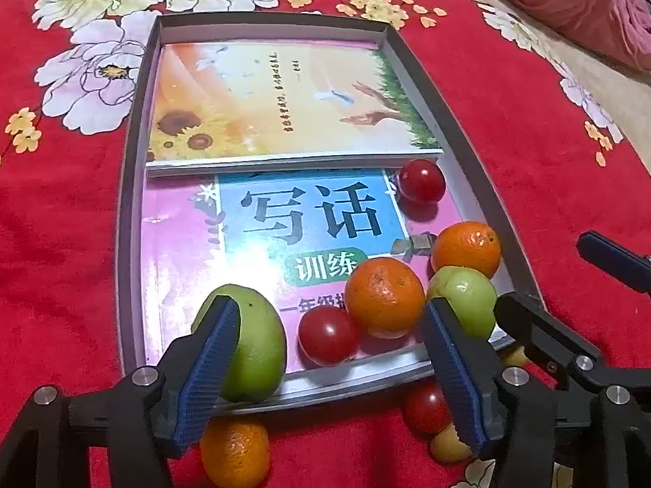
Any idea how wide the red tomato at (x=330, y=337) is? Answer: 1.1 inches
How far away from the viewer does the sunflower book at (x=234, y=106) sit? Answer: 9.8 inches
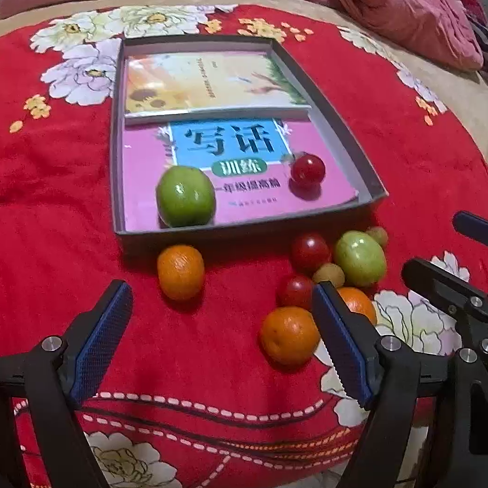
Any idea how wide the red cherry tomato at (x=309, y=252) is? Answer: 1.2 inches
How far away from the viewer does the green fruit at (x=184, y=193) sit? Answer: 7.6 inches
